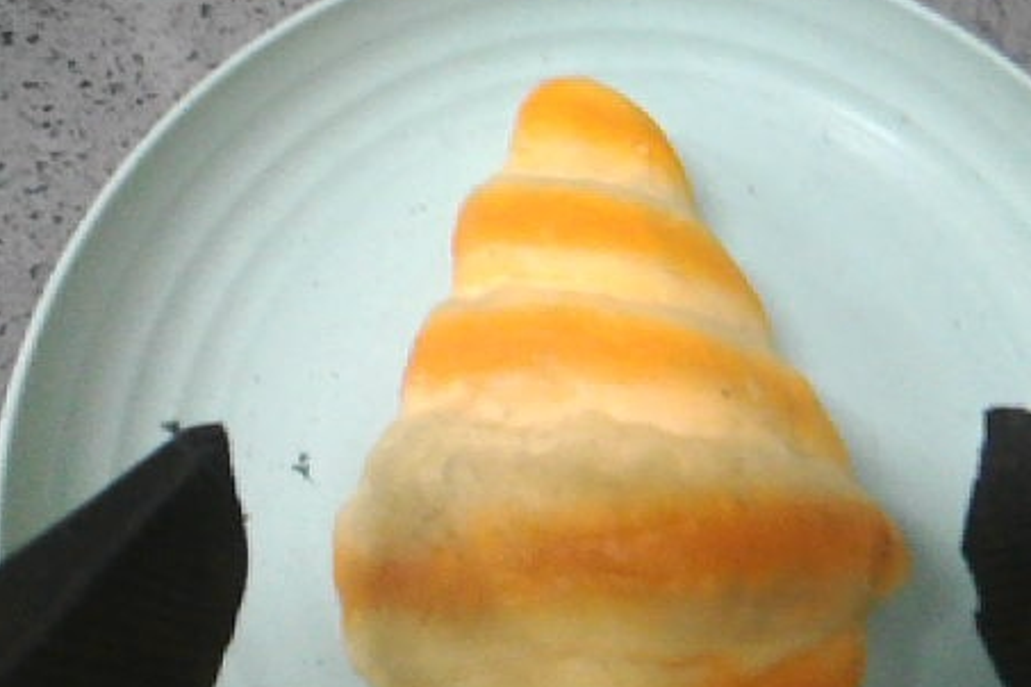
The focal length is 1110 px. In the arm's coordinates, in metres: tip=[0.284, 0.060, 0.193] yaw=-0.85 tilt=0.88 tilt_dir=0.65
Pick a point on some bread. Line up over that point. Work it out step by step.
Bread: pixel (615, 551)
Spot straight below the gripper: (606, 564)
Offset right in the image ≈ 0.001 m
Offset up in the image ≈ 0.002 m
Image right, in the arm's axes = (cos(yaw), sin(yaw)) = (cos(-0.85), sin(-0.85)) = (0.660, -0.751)
Image up, in the arm's axes = (-sin(yaw), cos(yaw)) = (0.751, 0.660)
Move = offset right × image right + offset up × image up = 0.001 × (0.660, -0.751) + 0.002 × (0.751, 0.660) = (0.002, 0.001) m
New position = tip + move = (0.284, 0.060) + (0.002, 0.001) = (0.286, 0.061) m
Distance to move = √(0.002² + 0.001²) = 0.002 m
Lined up to begin with (within 0.02 m)? 0.002 < 0.02, so yes
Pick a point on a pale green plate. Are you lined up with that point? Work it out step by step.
Pale green plate: pixel (954, 255)
Spot straight below the gripper: (606, 564)
Offset right in the image ≈ 0.073 m
Offset up in the image ≈ 0.068 m
Image right, in the arm's axes = (cos(yaw), sin(yaw)) = (cos(-0.85), sin(-0.85)) = (0.660, -0.751)
Image up, in the arm's axes = (-sin(yaw), cos(yaw)) = (0.751, 0.660)
Move = offset right × image right + offset up × image up = 0.073 × (0.660, -0.751) + 0.068 × (0.751, 0.660) = (0.099, -0.010) m
New position = tip + move = (0.284, 0.060) + (0.099, -0.010) = (0.383, 0.050) m
Distance to move = √(0.099² + (-0.010)²) = 0.100 m
Lined up (within 0.02 m)? 0.100 ≥ 0.02, so no
